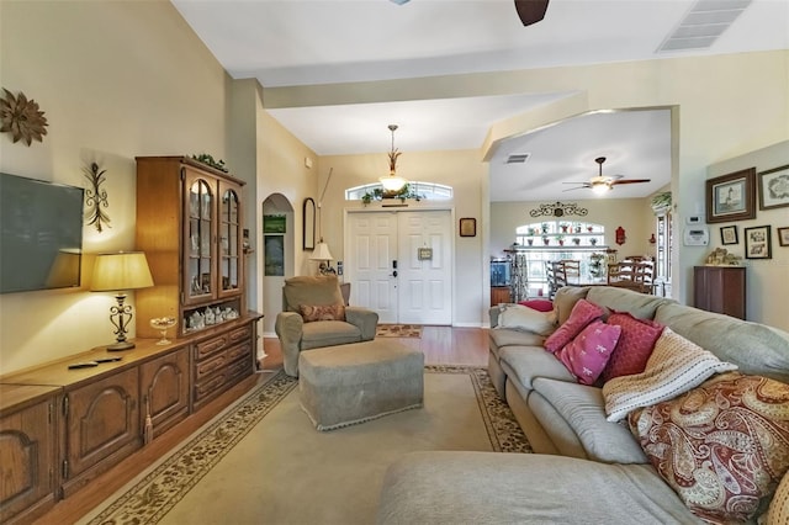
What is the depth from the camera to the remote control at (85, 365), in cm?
209.4
